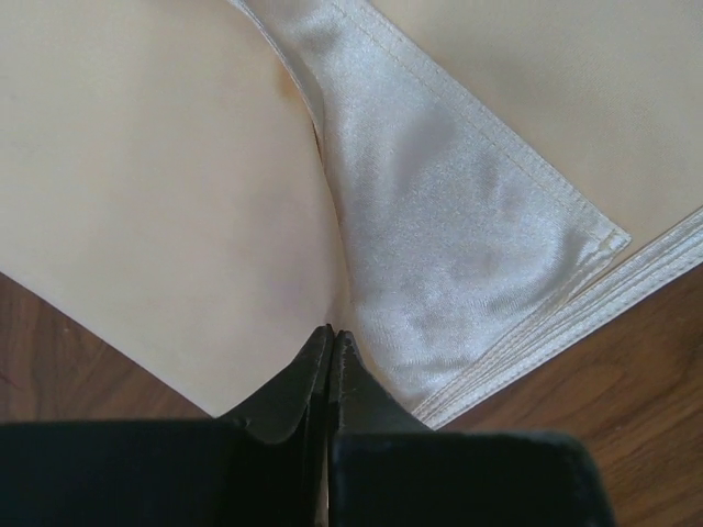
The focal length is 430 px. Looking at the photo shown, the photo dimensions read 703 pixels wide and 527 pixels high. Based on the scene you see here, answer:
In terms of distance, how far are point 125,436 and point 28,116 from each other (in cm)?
17.0

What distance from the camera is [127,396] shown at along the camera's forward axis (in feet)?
0.712

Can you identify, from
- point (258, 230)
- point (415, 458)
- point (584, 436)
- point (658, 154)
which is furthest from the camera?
point (584, 436)

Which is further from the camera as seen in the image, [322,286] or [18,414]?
[18,414]

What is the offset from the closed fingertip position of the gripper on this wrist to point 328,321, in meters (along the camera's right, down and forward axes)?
(-0.004, -0.002, 0.026)

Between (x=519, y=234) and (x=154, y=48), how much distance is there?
0.437 feet

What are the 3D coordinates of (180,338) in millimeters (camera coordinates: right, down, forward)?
(-81, 32, 193)

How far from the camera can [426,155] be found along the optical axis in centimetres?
13.8

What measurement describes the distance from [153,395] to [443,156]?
0.182 m

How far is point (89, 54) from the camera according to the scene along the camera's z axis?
0.453ft

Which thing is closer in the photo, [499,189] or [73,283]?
[499,189]

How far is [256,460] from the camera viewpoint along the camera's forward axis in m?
0.043

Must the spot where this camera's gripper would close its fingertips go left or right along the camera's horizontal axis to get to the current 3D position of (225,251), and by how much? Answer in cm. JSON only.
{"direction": "left", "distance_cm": 4.4}

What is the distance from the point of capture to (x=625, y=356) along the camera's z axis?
0.538 feet

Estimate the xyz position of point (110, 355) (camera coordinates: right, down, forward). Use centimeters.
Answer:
(-12.0, 4.2, 20.4)

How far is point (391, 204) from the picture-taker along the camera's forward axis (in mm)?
148

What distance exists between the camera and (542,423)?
0.186m

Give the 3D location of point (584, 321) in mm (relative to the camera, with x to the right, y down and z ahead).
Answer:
(84, 20, 157)

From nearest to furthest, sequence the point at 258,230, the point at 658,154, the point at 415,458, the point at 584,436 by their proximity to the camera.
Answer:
1. the point at 415,458
2. the point at 658,154
3. the point at 258,230
4. the point at 584,436

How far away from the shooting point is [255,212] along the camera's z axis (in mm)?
157

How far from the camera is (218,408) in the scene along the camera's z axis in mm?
212

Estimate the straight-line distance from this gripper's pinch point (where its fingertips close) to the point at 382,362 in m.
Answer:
0.038

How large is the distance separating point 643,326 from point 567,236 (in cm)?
5.0

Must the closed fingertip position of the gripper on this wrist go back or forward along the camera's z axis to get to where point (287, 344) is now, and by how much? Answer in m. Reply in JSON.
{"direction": "forward", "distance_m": 0.037}

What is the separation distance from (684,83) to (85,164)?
0.198 m

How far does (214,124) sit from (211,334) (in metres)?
0.092

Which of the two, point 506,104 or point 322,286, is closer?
point 506,104
